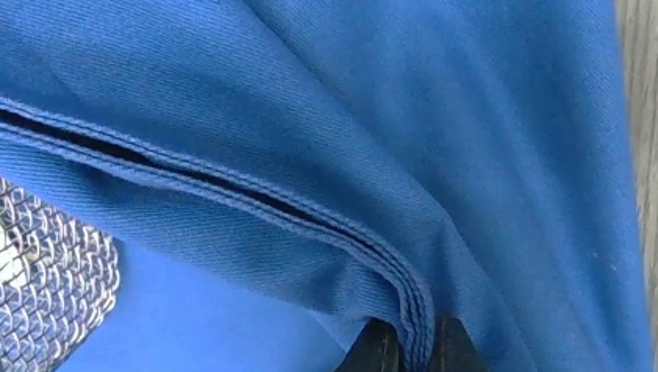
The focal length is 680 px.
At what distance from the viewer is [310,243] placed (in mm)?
141

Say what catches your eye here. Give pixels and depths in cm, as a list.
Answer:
- cloth (278, 72): 14.8 cm

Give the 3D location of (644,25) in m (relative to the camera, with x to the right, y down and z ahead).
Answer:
(0.073, -0.037, 0.150)

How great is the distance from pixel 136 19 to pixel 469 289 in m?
0.091

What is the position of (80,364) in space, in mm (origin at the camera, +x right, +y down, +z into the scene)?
(-105, 77, 299)

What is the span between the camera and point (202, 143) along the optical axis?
0.143m

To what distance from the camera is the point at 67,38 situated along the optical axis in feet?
0.484

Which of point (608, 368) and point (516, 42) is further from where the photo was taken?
point (608, 368)

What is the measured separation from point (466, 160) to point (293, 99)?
0.048m

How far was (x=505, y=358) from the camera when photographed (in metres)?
0.160

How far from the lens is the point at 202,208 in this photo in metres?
0.141

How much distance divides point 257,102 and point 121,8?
33 millimetres

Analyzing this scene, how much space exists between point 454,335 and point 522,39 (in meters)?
0.071

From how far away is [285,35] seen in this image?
0.161 meters

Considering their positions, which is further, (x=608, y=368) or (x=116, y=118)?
(x=608, y=368)

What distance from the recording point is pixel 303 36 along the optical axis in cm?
16.1

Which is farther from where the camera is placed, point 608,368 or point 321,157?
point 608,368

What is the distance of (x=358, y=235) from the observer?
13.0 cm
